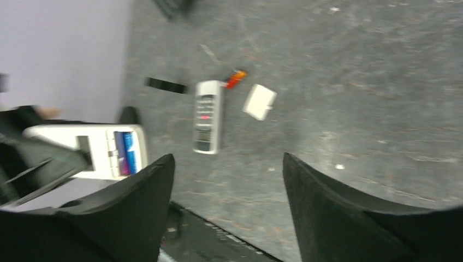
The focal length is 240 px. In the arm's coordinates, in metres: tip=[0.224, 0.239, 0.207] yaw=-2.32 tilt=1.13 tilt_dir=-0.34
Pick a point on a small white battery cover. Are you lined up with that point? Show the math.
Small white battery cover: at (260, 101)
Where the gripper would land if it went straight down: (331, 155)
Gap right in the picture ≈ -0.104 m
Gap up in the picture ≈ 0.085 m
Picture right, in the arm's axes = (cos(yaw), sin(yaw)) = (cos(-2.32), sin(-2.32)) = (-0.681, -0.732)
Picture up, in the arm's axes = (-sin(yaw), cos(yaw)) = (0.732, -0.681)
Move = gap right × picture right + gap up × picture up = -0.104 × (-0.681, -0.732) + 0.085 × (0.732, -0.681) = (0.133, 0.018) m
Target = tip + move = (0.224, 0.239) + (0.133, 0.018) = (0.357, 0.257) m
Length of the move = √(0.133² + 0.018²) = 0.134 m
Lined up (within 0.02 m)? 0.134 ≥ 0.02, so no
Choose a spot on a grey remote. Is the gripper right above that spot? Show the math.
Grey remote: at (208, 116)
Where the gripper would land if it went straight down: (331, 155)
Gap right in the picture ≈ -0.203 m
Gap up in the picture ≈ 0.071 m
Picture right, in the arm's axes = (cos(yaw), sin(yaw)) = (cos(-2.32), sin(-2.32)) = (-0.681, -0.732)
Picture up, in the arm's axes = (-sin(yaw), cos(yaw)) = (0.732, -0.681)
Move = gap right × picture right + gap up × picture up = -0.203 × (-0.681, -0.732) + 0.071 × (0.732, -0.681) = (0.190, 0.100) m
Target = tip + move = (0.224, 0.239) + (0.190, 0.100) = (0.414, 0.339) m
Length of the move = √(0.190² + 0.100²) = 0.215 m
Lined up (within 0.02 m)? 0.215 ≥ 0.02, so no
